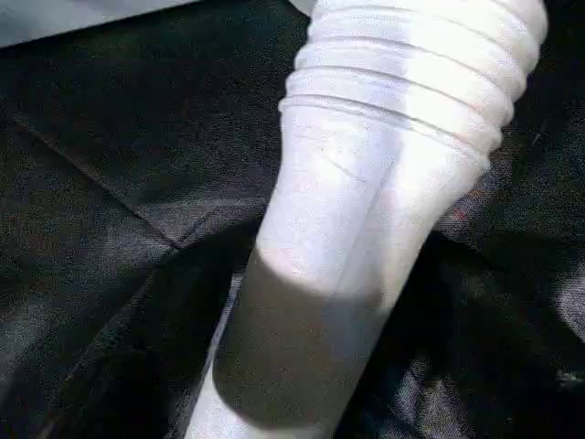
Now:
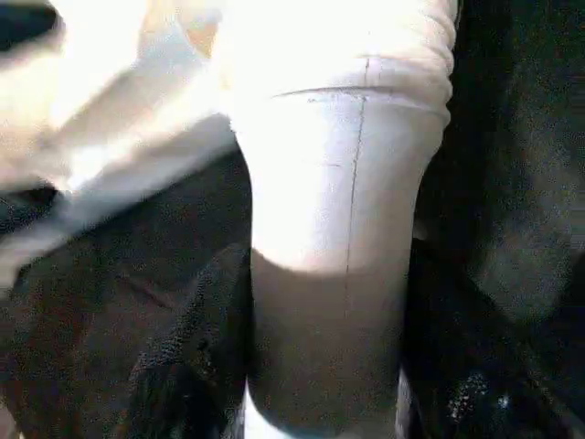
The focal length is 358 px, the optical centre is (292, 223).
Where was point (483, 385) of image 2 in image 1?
on the gripper
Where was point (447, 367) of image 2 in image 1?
on the gripper
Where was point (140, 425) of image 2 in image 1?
on the gripper
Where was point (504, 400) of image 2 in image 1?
on the gripper
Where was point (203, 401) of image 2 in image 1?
on the gripper
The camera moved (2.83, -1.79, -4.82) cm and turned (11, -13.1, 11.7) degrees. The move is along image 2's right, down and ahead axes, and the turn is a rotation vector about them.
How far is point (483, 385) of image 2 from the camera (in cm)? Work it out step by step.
Same point in image 1: it moves with the camera, so can't triangulate
Depth by eye ≈ 6.0 cm
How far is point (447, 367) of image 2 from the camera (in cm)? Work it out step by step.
Same point in image 1: it moves with the camera, so can't triangulate
Depth by eye ≈ 6.9 cm
